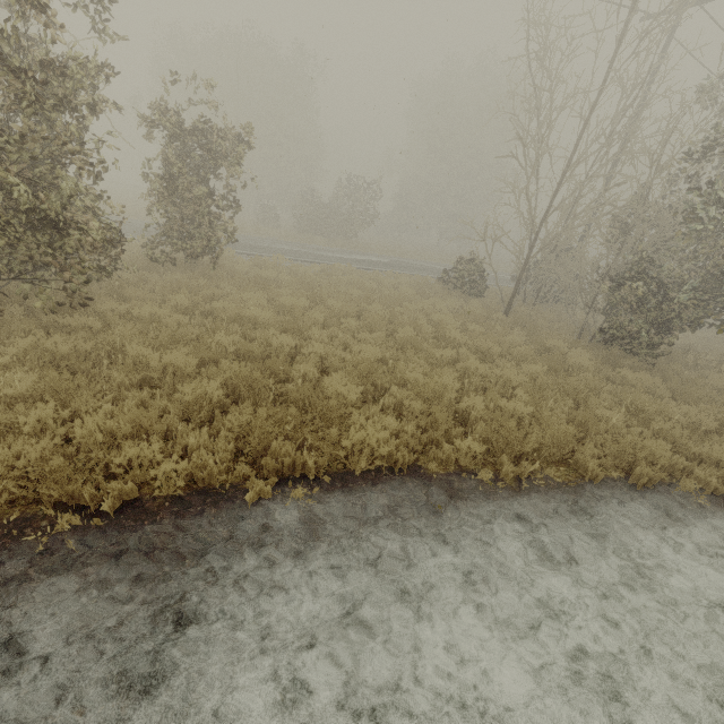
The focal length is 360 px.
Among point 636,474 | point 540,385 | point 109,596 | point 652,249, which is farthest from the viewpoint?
point 652,249

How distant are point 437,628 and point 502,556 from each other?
1266 mm

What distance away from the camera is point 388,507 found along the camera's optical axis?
4504 millimetres

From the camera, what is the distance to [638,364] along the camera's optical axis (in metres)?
10.6

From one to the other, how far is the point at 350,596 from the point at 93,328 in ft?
20.8

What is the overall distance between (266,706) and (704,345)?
19.9 m

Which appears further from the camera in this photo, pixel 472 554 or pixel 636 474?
pixel 636 474

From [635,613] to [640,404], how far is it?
496cm

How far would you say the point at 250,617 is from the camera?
3186 millimetres

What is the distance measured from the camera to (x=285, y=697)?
275cm

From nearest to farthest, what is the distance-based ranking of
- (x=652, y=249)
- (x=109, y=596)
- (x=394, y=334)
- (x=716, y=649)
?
(x=109, y=596)
(x=716, y=649)
(x=394, y=334)
(x=652, y=249)

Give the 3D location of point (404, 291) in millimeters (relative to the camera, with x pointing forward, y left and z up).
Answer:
(14688, -1721, 2869)

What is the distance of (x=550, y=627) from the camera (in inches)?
142

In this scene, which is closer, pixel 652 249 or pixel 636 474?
pixel 636 474

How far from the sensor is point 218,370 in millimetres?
5941

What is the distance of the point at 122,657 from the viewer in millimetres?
2768

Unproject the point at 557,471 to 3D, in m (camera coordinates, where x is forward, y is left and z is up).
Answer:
(5.76, -3.11, -1.74)

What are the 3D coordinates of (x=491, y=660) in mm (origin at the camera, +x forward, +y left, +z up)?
(3256, -1165, -2681)

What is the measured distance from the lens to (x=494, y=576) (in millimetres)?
3971

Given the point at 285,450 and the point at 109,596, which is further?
the point at 285,450

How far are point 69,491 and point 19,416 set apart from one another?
1.15 meters

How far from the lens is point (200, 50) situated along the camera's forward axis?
1302 inches
